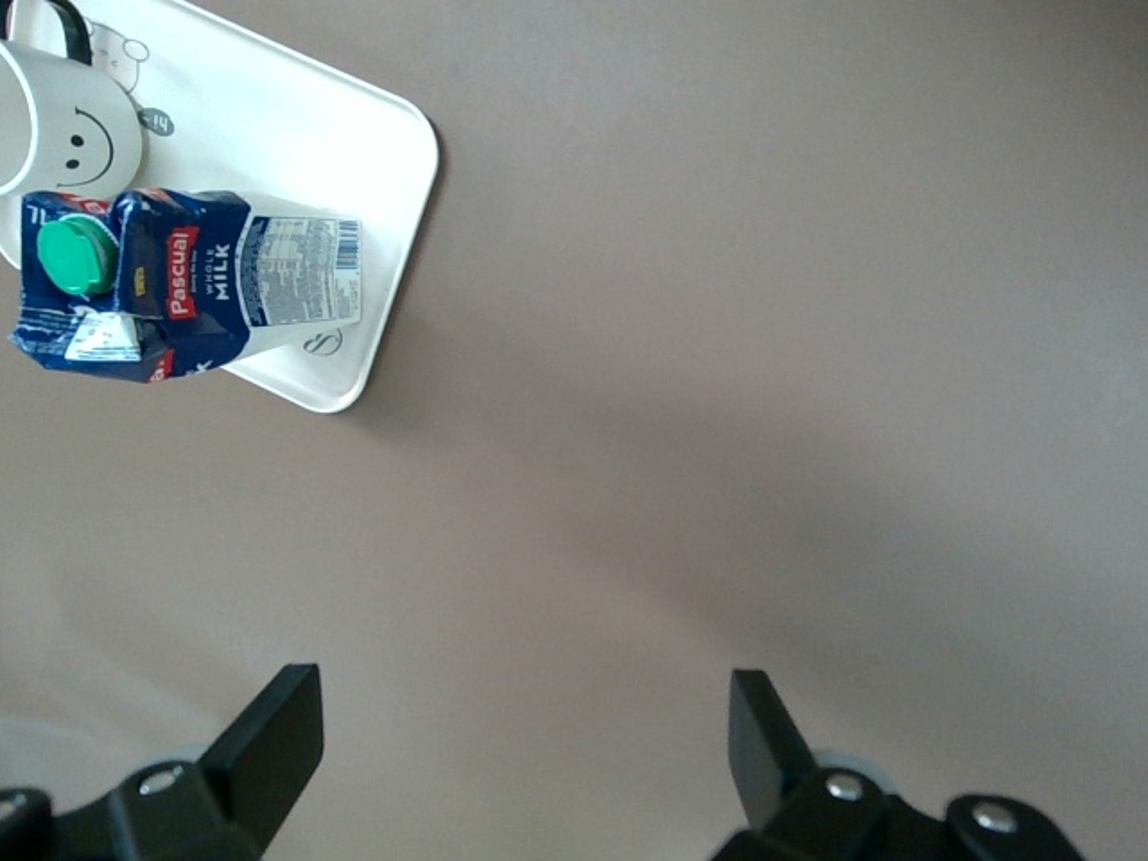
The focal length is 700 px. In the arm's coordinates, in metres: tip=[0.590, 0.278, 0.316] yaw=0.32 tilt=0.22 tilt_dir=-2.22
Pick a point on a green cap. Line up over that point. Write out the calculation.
Green cap: pixel (78, 252)
Going straight down, the gripper lands at: (642, 411)
Error right in the image ≈ -0.221 m
Error up in the image ≈ 0.104 m
Image right, in the arm's axes = (cos(yaw), sin(yaw)) = (cos(0.32), sin(0.32)) = (0.949, 0.315)
Image up, in the arm's axes = (-sin(yaw), cos(yaw)) = (-0.315, 0.949)
Move = error right · image right + error up · image up = -0.221 · (0.949, 0.315) + 0.104 · (-0.315, 0.949) = (-0.242, 0.029) m
New position = tip + move = (0.590, 0.278) + (-0.242, 0.029) = (0.348, 0.307) m
Length of the move = √((-0.242)² + 0.029²) = 0.244 m
Lined up to begin with (within 0.02 m)? 0.244 ≥ 0.02, so no
